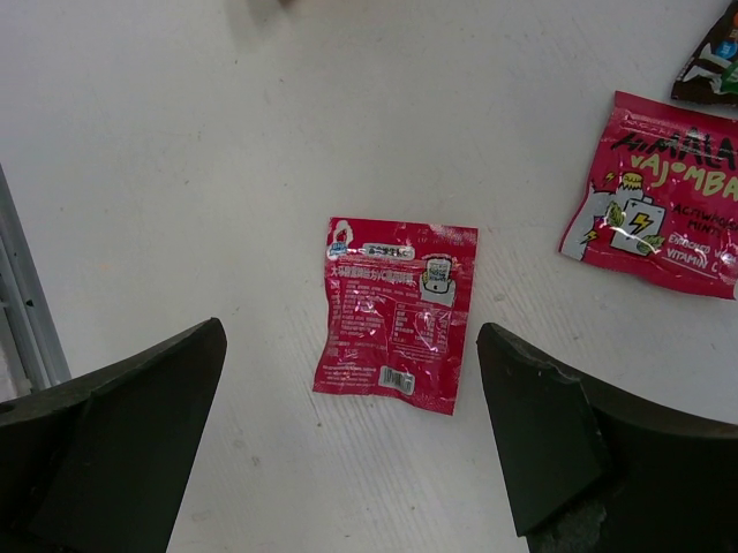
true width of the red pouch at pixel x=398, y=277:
8 cm
